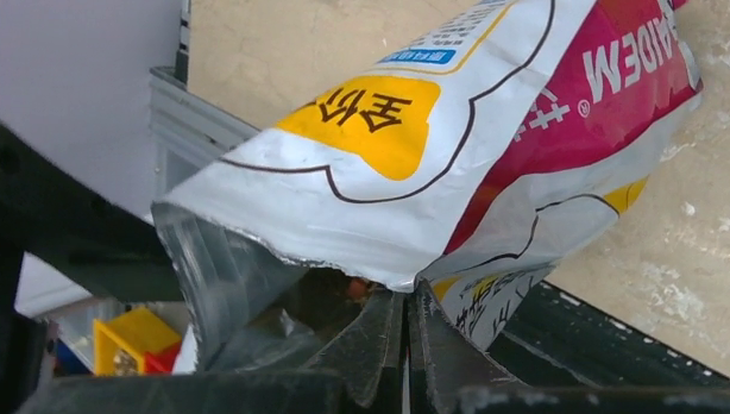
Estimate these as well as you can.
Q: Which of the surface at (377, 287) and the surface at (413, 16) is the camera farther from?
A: surface at (413, 16)
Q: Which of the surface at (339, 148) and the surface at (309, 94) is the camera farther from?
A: surface at (309, 94)
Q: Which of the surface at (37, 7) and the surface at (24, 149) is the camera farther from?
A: surface at (37, 7)
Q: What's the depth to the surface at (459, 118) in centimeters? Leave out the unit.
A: 16.1
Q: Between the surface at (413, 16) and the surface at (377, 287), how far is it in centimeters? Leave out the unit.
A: 37.7
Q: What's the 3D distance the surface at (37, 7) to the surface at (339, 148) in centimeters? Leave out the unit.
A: 56.7
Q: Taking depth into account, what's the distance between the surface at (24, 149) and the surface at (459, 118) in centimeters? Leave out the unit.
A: 12.4
